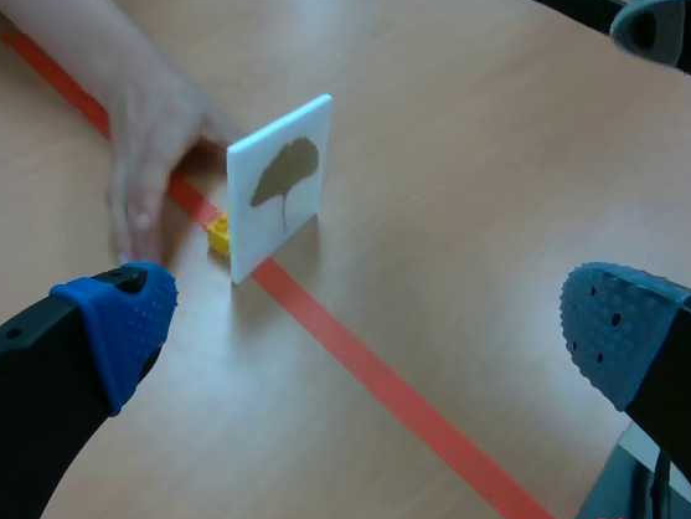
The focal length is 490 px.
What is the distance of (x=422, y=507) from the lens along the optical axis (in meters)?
0.249

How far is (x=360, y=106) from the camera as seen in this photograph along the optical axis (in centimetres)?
46.1

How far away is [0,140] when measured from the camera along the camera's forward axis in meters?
0.362

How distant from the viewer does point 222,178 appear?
0.374 m

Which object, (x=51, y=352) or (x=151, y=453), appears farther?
(x=151, y=453)

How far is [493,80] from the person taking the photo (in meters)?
0.530

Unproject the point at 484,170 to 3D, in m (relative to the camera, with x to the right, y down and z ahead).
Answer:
(0.121, -0.077, 0.430)

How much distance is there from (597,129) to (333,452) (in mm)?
427

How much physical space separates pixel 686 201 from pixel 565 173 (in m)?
0.114

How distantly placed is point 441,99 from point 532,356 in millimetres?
283

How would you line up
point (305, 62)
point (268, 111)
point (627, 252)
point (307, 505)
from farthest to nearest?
point (305, 62), point (268, 111), point (627, 252), point (307, 505)

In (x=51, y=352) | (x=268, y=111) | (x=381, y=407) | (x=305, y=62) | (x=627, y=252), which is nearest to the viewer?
(x=51, y=352)

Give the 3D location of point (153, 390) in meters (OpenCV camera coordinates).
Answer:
(-0.106, 0.072, 0.263)

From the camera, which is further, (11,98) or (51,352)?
(11,98)

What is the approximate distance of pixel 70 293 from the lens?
0.084 metres

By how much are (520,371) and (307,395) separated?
0.444ft

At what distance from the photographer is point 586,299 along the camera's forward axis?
9.9cm

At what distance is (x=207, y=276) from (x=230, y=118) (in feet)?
0.558

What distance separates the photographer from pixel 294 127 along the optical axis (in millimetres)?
284

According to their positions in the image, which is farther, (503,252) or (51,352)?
(503,252)

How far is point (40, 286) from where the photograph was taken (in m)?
0.292

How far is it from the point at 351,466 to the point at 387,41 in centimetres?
46.1

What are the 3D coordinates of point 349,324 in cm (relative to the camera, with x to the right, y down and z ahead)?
(0.2, 4.1, 31.0)
